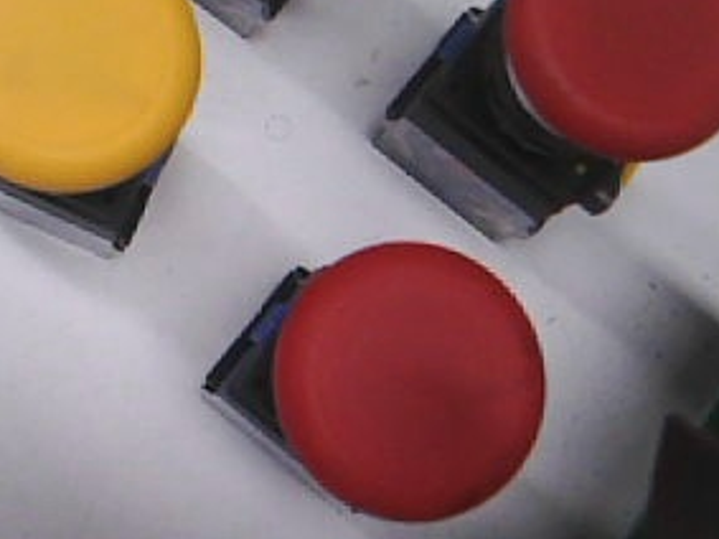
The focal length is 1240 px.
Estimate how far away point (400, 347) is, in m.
0.172
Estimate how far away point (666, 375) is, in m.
0.254
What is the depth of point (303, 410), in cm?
17.0
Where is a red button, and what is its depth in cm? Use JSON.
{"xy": [407, 354], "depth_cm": 17.2}
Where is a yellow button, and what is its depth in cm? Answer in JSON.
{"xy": [62, 31], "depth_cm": 17.3}
